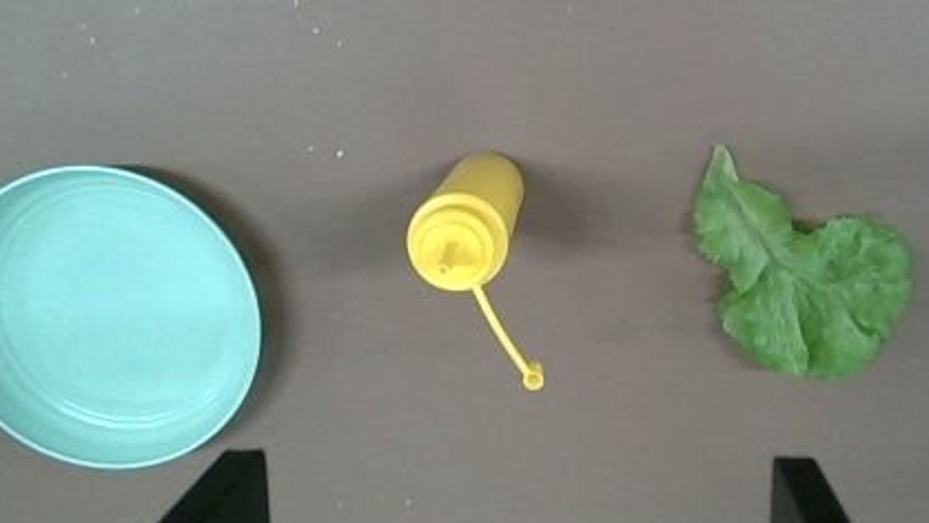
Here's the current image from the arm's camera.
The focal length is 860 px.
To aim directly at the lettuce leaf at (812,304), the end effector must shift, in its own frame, down.
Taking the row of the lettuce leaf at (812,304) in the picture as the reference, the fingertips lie below it.
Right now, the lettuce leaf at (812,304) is 41.6cm from the gripper tips.
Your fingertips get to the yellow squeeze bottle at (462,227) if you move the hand 4.3cm to the left, 0.4cm up and 23.2cm forward.
